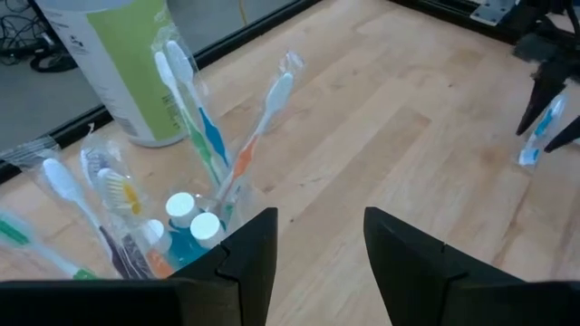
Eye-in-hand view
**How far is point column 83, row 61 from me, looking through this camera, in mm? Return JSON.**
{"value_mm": 287}

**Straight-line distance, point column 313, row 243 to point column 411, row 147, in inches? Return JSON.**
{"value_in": 7.5}

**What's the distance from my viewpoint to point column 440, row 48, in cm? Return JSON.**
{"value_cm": 52.9}

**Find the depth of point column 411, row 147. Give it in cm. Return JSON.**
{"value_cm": 39.3}

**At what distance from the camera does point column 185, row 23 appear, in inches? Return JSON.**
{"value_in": 87.3}

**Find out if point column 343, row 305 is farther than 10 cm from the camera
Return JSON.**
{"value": true}

